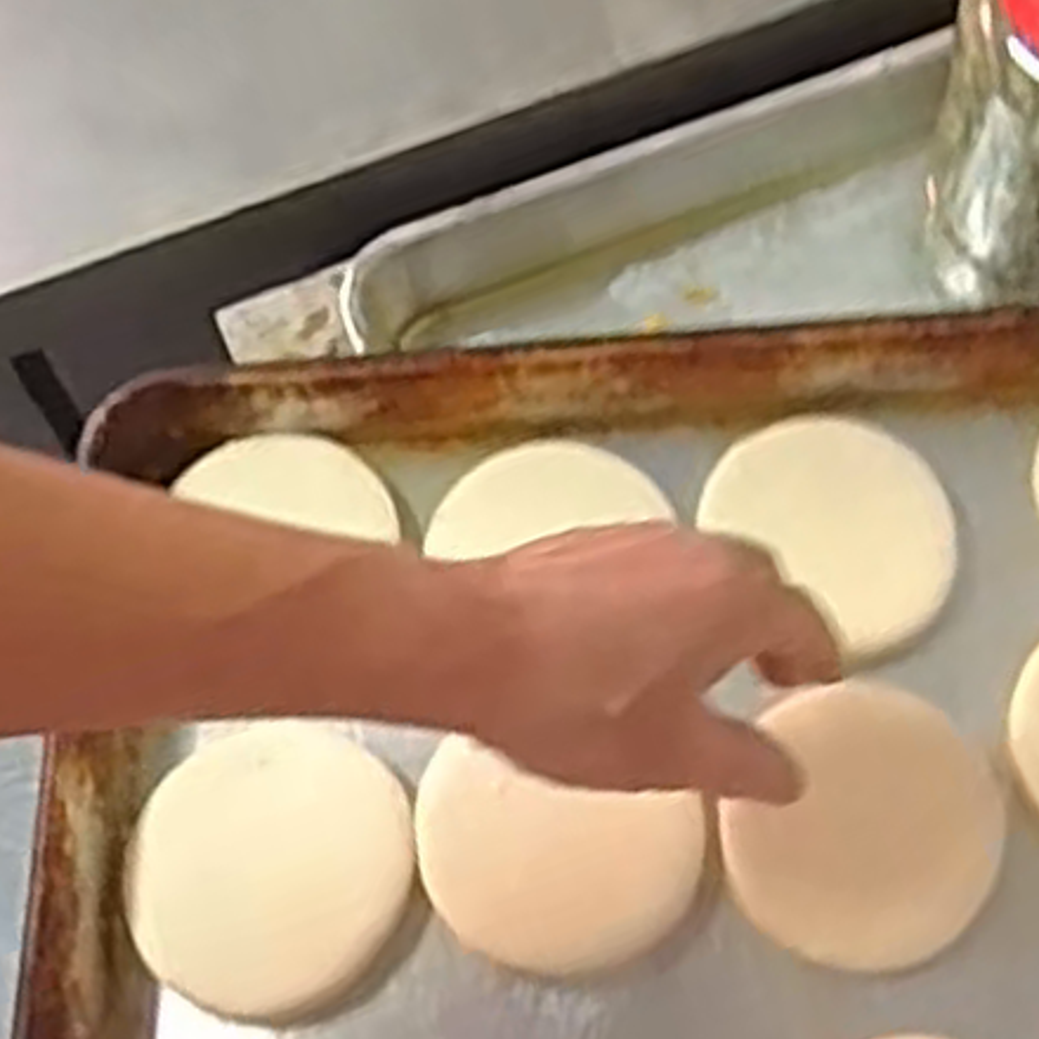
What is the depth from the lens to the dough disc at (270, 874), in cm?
55.7
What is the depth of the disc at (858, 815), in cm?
57.8
